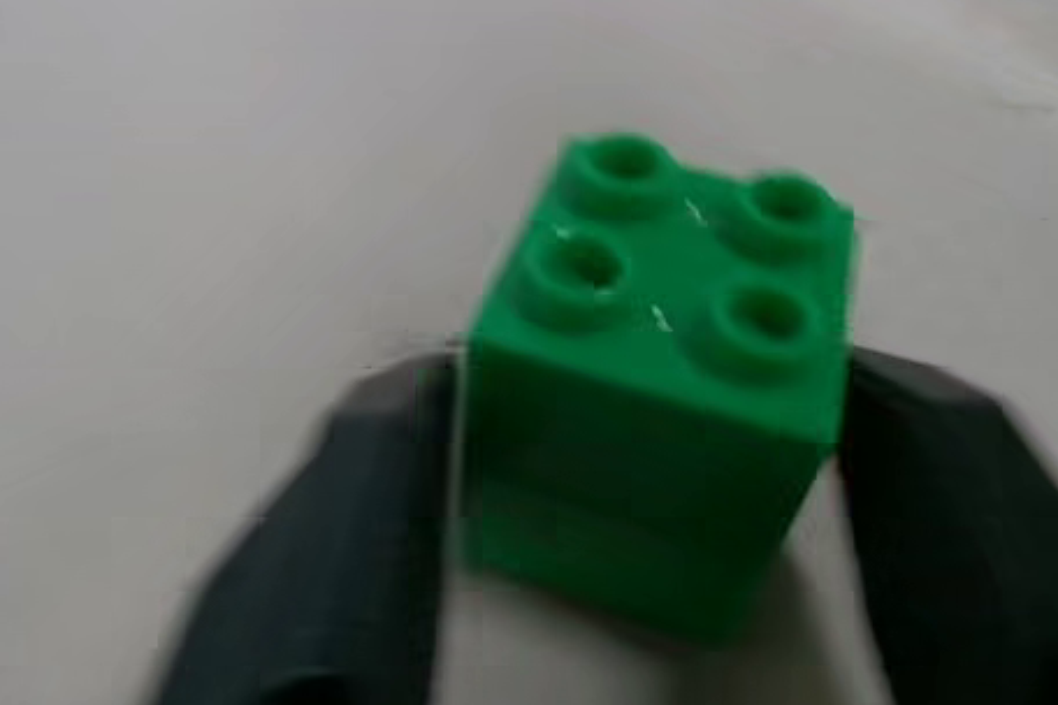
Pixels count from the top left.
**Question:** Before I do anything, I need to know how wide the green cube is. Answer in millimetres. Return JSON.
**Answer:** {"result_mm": 34}

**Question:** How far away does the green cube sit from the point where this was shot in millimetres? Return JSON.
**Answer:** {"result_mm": 84}

